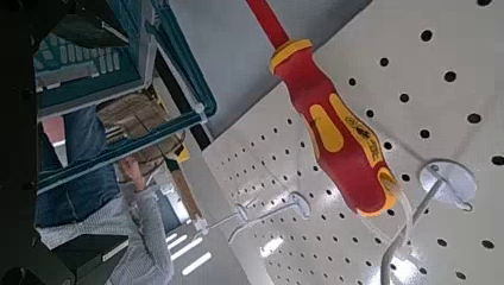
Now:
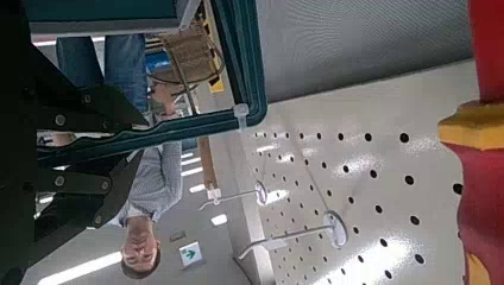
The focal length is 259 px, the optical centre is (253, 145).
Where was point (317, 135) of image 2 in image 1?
[262, 138]
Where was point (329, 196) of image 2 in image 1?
[286, 180]
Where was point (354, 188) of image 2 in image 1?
[297, 162]
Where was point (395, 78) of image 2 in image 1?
hidden
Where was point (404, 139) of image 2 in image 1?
hidden
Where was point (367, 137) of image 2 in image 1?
[290, 121]
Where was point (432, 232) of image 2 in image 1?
hidden
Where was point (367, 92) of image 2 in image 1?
[278, 92]
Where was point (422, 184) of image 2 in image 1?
hidden
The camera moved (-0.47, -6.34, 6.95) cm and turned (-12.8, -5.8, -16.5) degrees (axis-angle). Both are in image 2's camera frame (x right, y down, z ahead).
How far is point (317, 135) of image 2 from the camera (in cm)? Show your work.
In image 1: (262, 138)
Lens distortion: small
Corrected for the turn = (262, 138) rotated by (12.8, 5.8, 16.5) degrees = (299, 86)
Shift in y = 86 - 135 = -49 px
Pixels from centre = 86 - 145 = -59 px
Depth = (focal length · move down - pixels from centre · move ahead) / shift = (259 · (-6.34) - (-59) · 6.95) / (-49) = (-1642.06 - (-410.05)) / (-49) = -1232.01 / (-49) = 25.1 cm
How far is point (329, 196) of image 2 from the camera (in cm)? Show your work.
In image 1: (286, 180)
Lens distortion: small
Corrected for the turn = (286, 180) rotated by (12.8, 5.8, 16.5) degrees = (309, 135)
Shift in y = 135 - 196 = -61 px
Pixels from centre = 135 - 145 = -10 px
Depth = (focal length · move down - pixels from centre · move ahead) / shift = (259 · (-6.34) - (-10) · 6.95) / (-61) = (-1642.06 - (-69.5)) / (-61) = -1572.56 / (-61) = 25.8 cm
